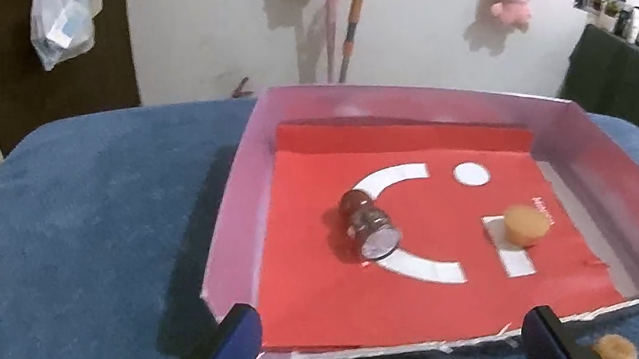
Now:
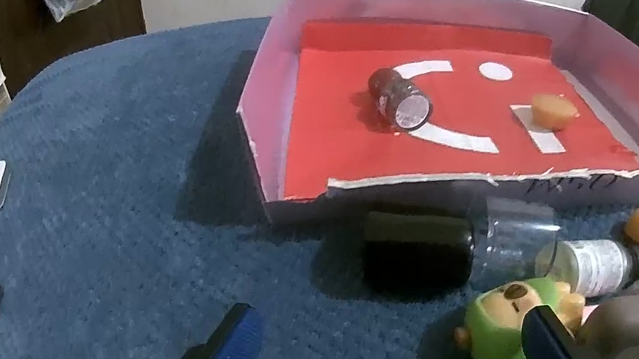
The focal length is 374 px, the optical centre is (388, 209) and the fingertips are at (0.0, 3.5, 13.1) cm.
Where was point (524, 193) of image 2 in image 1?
[478, 350]
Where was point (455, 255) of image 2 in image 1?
out of view
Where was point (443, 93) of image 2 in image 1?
[416, 207]
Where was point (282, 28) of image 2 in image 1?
[258, 130]
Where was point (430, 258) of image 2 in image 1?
out of view
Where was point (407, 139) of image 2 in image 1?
[374, 272]
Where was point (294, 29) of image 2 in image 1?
[270, 131]
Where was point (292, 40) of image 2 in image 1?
[268, 142]
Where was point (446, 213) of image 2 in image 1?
out of view
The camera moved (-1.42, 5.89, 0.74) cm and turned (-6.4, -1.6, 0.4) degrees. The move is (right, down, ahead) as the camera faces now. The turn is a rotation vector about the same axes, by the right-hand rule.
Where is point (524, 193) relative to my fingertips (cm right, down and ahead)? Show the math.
Same point in image 1: (478, 350)
Lens distortion: too large to triangulate
Estimated depth ≈ 17.4 cm
Right of the camera ≈ 6.6 cm
Down from the camera ≈ -0.7 cm
From the fingertips = (right, down, depth) - fingertips = (6.6, -0.7, 17.4) - (0.0, 3.5, 13.1) = (6.6, -4.2, 4.3) cm
Between the fingers? no
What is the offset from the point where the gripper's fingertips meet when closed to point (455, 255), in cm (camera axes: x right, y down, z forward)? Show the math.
Same point in image 1: out of view, so can't triangulate
Estimated depth ≈ 14.8 cm
Right of the camera = (x - centre x) * depth / focal length = (455 - 388) * 14.8 / 374 = 2.7 cm
Down from the camera = (y - centre y) * depth / focal length = (255 - 209) * 14.8 / 374 = 1.8 cm
From the fingertips = (right, down, depth) - fingertips = (2.7, 1.8, 14.8) - (0.0, 3.5, 13.1) = (2.7, -1.7, 1.7) cm
Between the fingers? no
